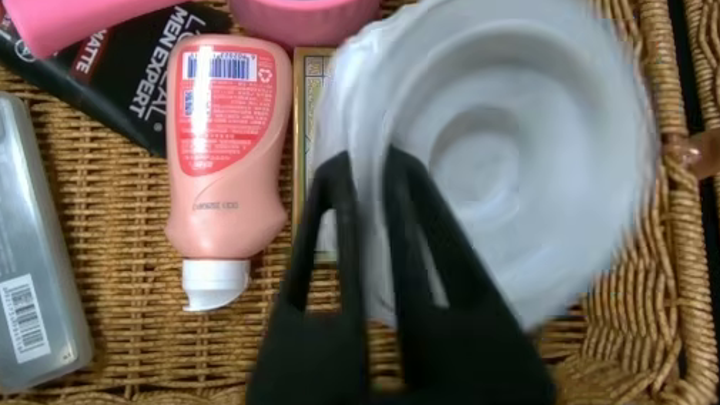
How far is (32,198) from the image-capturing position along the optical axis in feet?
0.617

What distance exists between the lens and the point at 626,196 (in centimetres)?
13.8

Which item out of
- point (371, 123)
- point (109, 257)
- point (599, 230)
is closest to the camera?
point (371, 123)

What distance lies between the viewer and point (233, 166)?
0.185 metres

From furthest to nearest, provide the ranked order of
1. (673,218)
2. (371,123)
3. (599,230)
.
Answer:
1. (673,218)
2. (599,230)
3. (371,123)

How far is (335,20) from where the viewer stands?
0.183 m

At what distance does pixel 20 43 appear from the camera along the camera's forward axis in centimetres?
17.5

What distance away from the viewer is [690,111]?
0.860ft

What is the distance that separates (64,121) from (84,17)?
3.10 inches

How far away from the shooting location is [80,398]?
19.1cm

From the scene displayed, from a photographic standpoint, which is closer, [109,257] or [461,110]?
[461,110]

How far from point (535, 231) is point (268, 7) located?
12.5 cm

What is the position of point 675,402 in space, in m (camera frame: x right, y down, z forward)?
(0.109, 0.069, 0.170)

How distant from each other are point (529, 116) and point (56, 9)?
0.161 meters

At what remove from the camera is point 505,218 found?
0.148 meters

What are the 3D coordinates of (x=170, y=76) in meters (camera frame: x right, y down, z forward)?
(-0.080, -0.053, 0.188)

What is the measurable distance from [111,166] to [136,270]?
5.1 cm

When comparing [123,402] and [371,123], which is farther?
[123,402]

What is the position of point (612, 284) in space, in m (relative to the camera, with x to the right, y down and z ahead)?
(0.110, 0.036, 0.210)

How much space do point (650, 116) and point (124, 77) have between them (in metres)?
0.217

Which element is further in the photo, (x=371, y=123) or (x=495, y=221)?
(x=495, y=221)

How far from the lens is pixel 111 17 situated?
0.160 metres

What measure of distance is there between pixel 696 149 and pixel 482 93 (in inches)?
3.85
